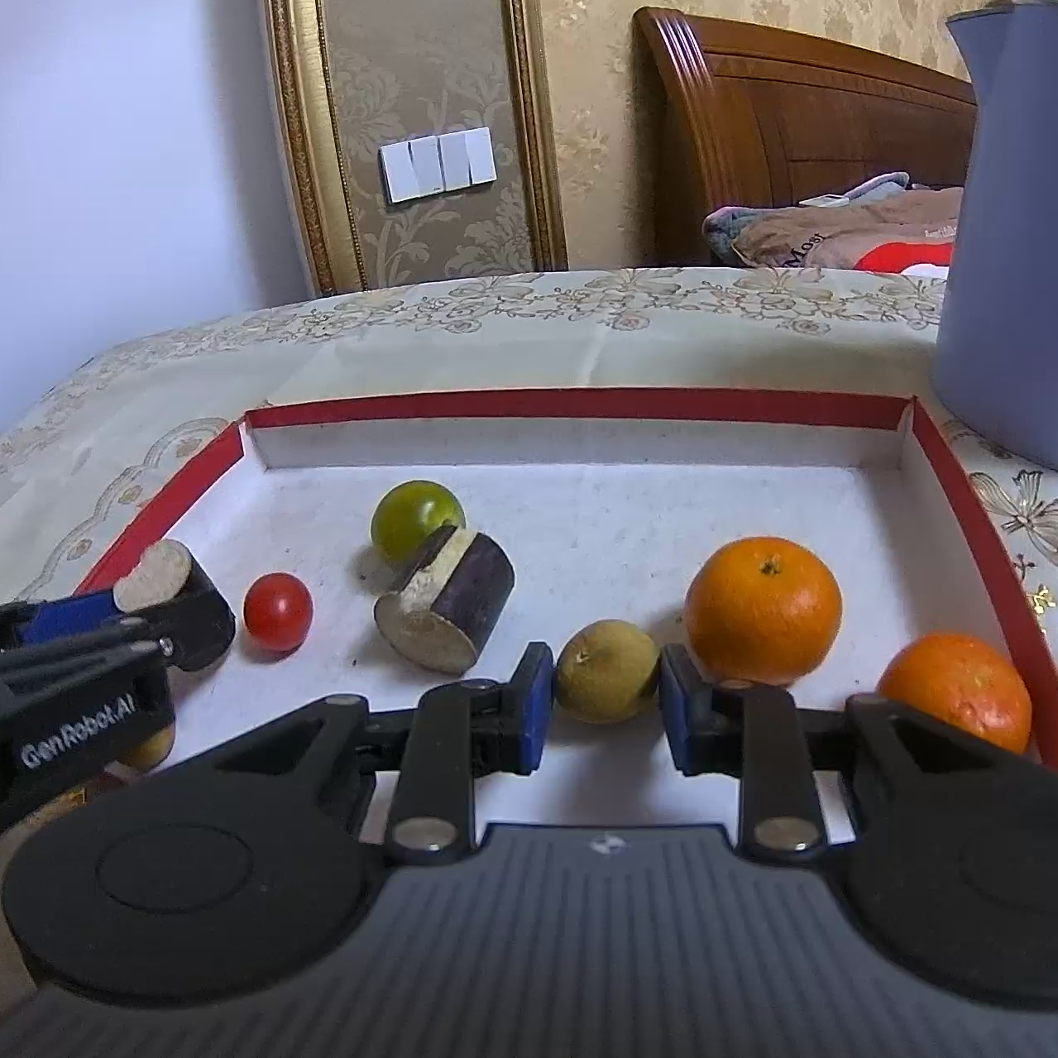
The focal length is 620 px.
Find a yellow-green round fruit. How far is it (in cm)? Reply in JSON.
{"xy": [606, 675], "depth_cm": 13.2}
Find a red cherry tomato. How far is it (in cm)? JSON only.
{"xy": [275, 611], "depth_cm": 18.5}
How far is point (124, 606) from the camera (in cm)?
15.0
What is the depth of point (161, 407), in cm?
39.3
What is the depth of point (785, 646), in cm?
15.3
